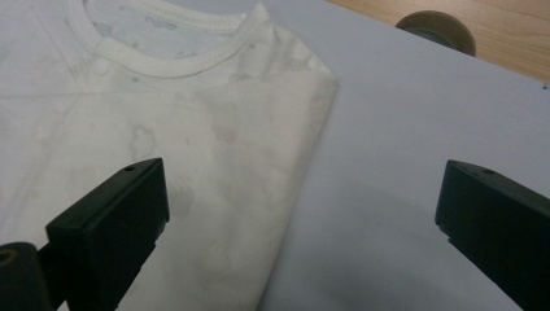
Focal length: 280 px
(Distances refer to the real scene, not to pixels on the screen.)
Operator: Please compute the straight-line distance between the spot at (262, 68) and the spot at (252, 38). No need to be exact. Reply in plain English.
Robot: The spot at (252, 38) lies at a distance from the spot at (262, 68) of about 2 centimeters.
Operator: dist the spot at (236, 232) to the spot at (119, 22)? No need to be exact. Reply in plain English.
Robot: The distance separating the spot at (236, 232) and the spot at (119, 22) is roughly 13 centimeters.
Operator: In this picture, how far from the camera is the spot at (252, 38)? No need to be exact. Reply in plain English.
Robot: The z-distance from the camera to the spot at (252, 38) is 14 centimeters.
